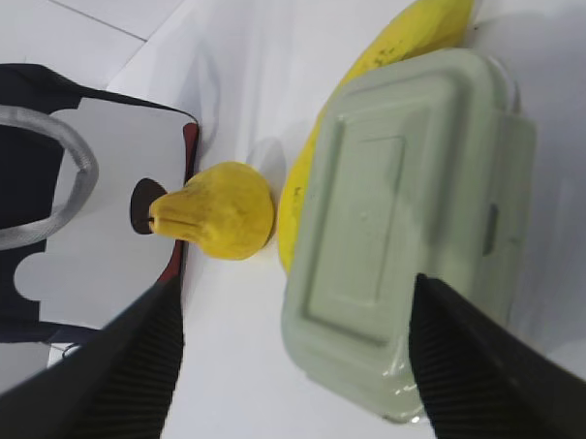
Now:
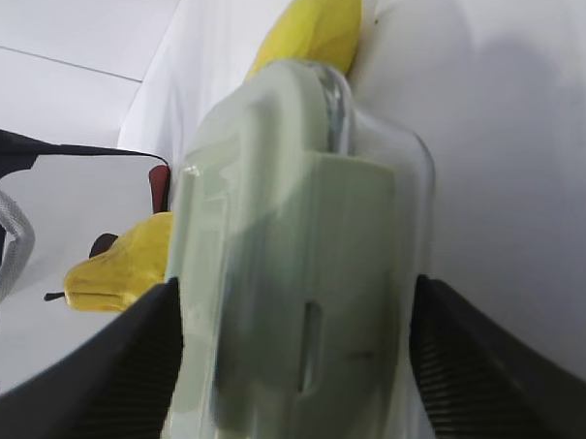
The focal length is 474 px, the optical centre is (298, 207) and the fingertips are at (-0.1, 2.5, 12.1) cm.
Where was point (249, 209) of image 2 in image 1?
[441, 146]
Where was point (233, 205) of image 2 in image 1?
[414, 143]
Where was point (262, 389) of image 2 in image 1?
[452, 257]
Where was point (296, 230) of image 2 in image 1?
[485, 160]
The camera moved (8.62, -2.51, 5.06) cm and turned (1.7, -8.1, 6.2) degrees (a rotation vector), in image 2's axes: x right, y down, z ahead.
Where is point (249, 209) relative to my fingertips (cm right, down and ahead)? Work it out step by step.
Same point in image 1: (441, 146)
Lens distortion: small
With the camera's turn undone = (441, 146) rotated by (-1.7, 8.1, -6.2) degrees = (510, 138)
Disparity in x = 510 - 249 = 261 px
Pixels from centre = 510 - 298 = 212 px
Depth = (focal length × move right - pixels from centre × move ahead) / disparity = (474 × 8.62 - 212 × 5.06) / 261 = (4085.88 - 1072.72) / 261 = 3013.16 / 261 = 11.5 cm
Right of the camera = (x - centre x) × depth / focal length = (249 - 298) × 11.5 / 474 = -1.2 cm
Down from the camera = (y - centre y) × depth / focal length = (209 - 207) × 11.5 / 474 = 0.0 cm
From the fingertips = (right, down, depth) - fingertips = (-1.2, 0.0, 11.5) - (-0.1, 2.5, 12.1) = (-1.1, -2.5, -0.6) cm
Is that point where the fingertips would close? no
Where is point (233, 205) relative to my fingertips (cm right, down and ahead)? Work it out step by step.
Same point in image 1: (414, 143)
Lens distortion: small
With the camera's turn undone = (414, 143) rotated by (-1.7, 8.1, -6.2) degrees = (480, 138)
Disparity in x = 480 - 233 = 247 px
Pixels from centre = 480 - 298 = 182 px
Depth = (focal length × move right - pixels from centre × move ahead) / disparity = (474 × 8.62 - 182 × 5.06) / 247 = (4085.88 - 920.92) / 247 = 3164.96 / 247 = 12.8 cm
Right of the camera = (x - centre x) × depth / focal length = (233 - 298) × 12.8 / 474 = -1.8 cm
Down from the camera = (y - centre y) × depth / focal length = (205 - 207) × 12.8 / 474 = -0.1 cm
From the fingertips = (right, down, depth) - fingertips = (-1.8, -0.1, 12.8) - (-0.1, 2.5, 12.1) = (-1.7, -2.6, 0.7) cm
Is that point where the fingertips would close? no
